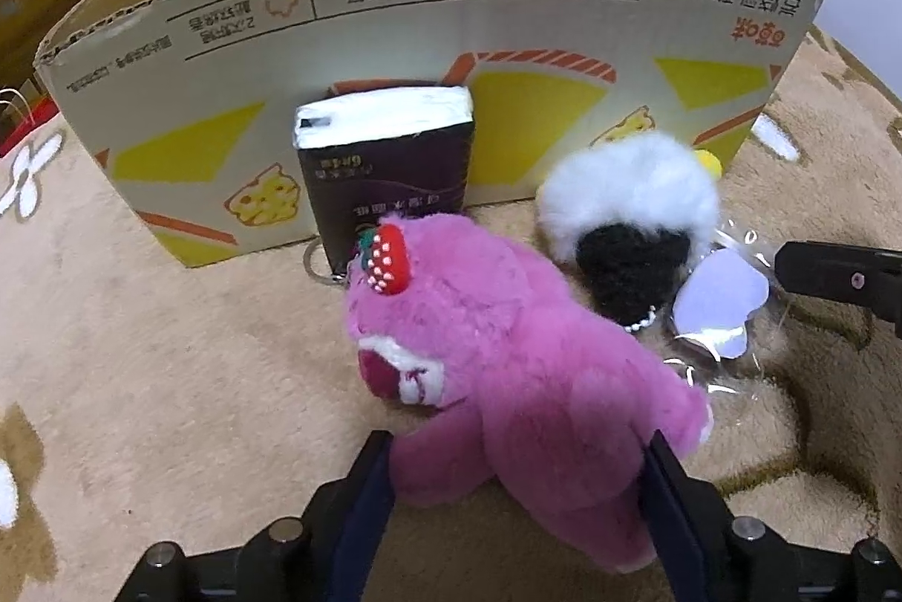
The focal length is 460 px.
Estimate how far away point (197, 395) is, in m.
0.127
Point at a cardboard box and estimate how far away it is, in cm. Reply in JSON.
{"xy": [411, 28], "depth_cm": 9.3}
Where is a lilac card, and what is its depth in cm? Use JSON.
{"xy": [720, 305], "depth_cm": 14.1}
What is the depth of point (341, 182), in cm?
10.8
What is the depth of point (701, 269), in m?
0.148
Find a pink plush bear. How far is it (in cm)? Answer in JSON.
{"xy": [516, 386], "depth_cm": 10.2}
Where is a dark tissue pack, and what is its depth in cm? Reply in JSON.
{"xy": [390, 163], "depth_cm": 10.9}
